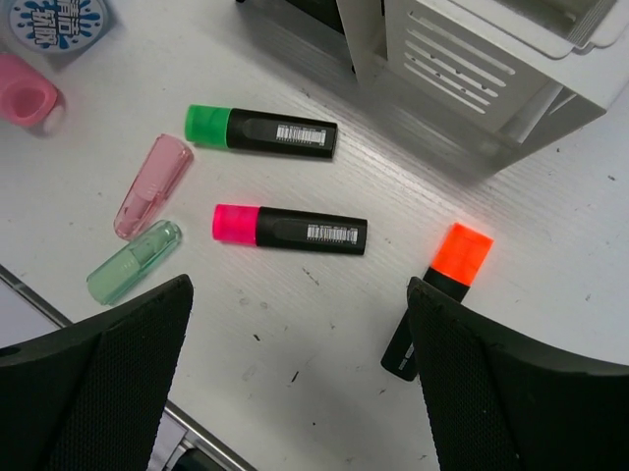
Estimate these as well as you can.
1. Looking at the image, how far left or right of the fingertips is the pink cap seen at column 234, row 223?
49 mm to the left.
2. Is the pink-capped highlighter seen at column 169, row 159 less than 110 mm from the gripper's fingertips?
No.
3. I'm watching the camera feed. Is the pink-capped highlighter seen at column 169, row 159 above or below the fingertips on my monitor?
Above.
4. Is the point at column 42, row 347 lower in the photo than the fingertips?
Yes.
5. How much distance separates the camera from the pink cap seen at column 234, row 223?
Approx. 261 mm.
